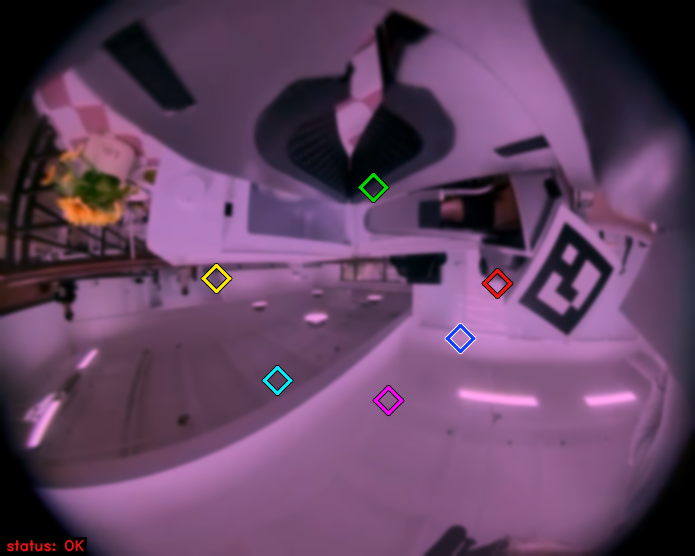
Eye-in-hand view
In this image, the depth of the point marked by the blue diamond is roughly 2.79 m.
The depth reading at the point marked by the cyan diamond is 2.75 m.
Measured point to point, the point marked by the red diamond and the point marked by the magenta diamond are 2.94 m apart.
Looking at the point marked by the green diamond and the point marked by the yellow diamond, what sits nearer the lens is the point marked by the green diamond.
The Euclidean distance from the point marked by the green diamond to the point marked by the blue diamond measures 3.75 m.
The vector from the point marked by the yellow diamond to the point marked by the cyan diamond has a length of 3.82 m.
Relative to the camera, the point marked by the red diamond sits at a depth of 2.33 m.
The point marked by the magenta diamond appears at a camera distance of 2.60 m.
